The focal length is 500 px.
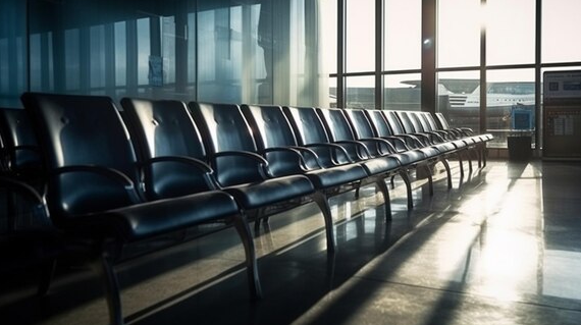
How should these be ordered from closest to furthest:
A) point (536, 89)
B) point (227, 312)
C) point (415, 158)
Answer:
point (227, 312)
point (415, 158)
point (536, 89)

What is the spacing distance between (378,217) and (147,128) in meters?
2.05

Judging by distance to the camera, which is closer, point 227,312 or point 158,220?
point 158,220

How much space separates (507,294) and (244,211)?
3.63ft

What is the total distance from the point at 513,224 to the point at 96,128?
278 cm

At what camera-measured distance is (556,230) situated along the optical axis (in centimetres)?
323

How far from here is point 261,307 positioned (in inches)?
75.2

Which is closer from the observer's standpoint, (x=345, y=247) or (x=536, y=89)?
(x=345, y=247)

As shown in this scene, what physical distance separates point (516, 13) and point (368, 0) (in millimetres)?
3051

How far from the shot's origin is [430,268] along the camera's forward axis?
7.91 feet

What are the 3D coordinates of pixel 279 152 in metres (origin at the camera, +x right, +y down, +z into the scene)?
(-0.07, -0.07, 3.21)

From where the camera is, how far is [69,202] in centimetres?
185

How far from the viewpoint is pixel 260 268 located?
2462 mm

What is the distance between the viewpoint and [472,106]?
10.1 m

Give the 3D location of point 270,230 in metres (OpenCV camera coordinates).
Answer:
(-0.13, 0.46, 3.39)

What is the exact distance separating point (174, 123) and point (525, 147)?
849 cm

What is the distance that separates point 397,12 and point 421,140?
19.5 ft

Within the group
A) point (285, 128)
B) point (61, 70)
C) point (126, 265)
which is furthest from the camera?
point (61, 70)

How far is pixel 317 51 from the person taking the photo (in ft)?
29.7

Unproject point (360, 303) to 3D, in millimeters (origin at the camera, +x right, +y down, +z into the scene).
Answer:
(268, 539, 1926)

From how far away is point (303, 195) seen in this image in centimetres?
239

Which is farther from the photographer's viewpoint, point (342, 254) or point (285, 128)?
point (285, 128)

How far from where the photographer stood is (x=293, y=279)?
2.26 m
